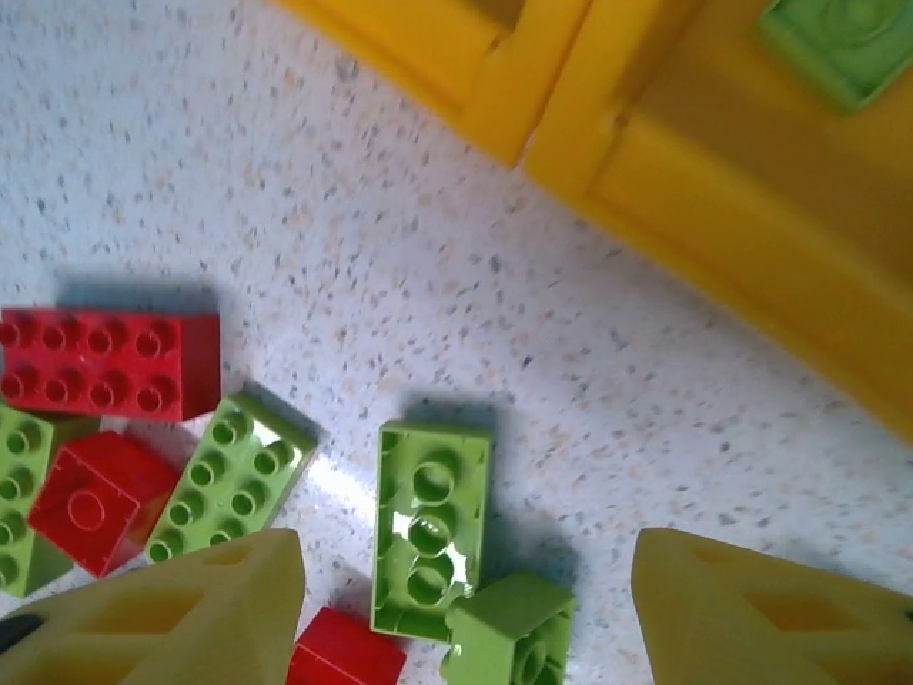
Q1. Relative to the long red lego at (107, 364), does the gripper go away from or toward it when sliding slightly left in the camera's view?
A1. toward

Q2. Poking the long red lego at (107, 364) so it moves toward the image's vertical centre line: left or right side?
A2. left

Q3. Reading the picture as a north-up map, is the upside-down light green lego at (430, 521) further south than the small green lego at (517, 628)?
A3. no

